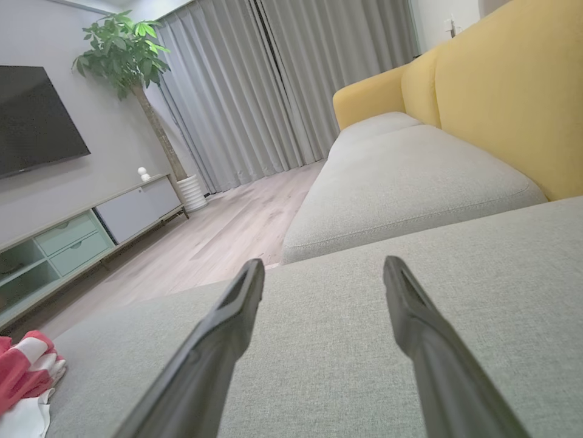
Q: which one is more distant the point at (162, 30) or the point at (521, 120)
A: point at (162, 30)
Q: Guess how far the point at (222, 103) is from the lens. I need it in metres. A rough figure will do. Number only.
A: 3.8
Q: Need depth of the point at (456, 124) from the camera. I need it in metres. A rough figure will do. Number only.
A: 1.1
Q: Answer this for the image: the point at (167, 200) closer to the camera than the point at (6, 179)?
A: no
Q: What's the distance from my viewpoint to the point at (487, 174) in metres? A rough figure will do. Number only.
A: 0.6
